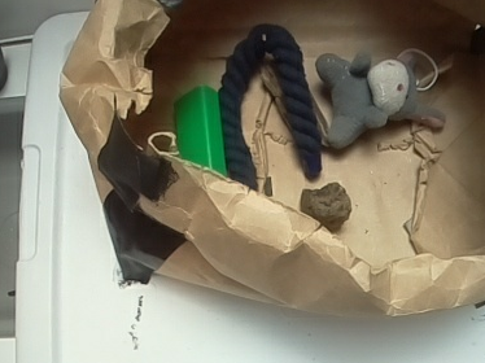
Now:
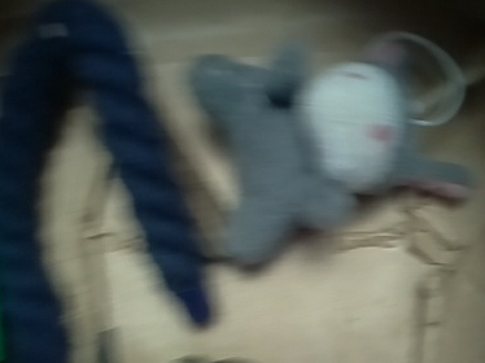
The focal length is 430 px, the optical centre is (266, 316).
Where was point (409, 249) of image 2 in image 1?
[412, 151]
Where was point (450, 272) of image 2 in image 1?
[432, 162]
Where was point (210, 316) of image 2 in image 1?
[318, 173]
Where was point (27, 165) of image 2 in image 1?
[238, 96]
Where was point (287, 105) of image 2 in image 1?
[360, 76]
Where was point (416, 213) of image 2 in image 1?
[416, 134]
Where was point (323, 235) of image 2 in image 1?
[371, 142]
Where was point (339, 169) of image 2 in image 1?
[385, 102]
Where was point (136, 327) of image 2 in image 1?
[280, 177]
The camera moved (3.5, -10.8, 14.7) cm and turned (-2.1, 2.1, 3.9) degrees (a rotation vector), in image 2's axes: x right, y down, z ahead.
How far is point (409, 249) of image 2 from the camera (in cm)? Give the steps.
Same point in image 1: (412, 151)
Lens distortion: small
With the camera's turn undone = (412, 151) rotated by (2.1, -2.1, -3.9) degrees = (385, 126)
Shift in y = 126 - 249 = -123 px
Pixels from centre = 126 - 316 = -190 px
Depth = (focal length * move down - pixels from centre * move ahead) / shift = (430 * (-10.8) - (-190) * 14.7) / (-123) = (-4644 - (-2793)) / (-123) = -1851 / (-123) = 15.0 cm
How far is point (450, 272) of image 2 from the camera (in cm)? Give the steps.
Same point in image 1: (432, 162)
Lens distortion: small
With the camera's turn undone = (432, 162) rotated by (2.1, -2.1, -3.9) degrees = (405, 136)
Shift in y = 136 - 272 = -136 px
Pixels from centre = 136 - 316 = -180 px
Depth = (focal length * move down - pixels from centre * move ahead) / shift = (430 * (-10.8) - (-180) * 14.7) / (-136) = (-4644 - (-2646)) / (-136) = -1998 / (-136) = 14.7 cm
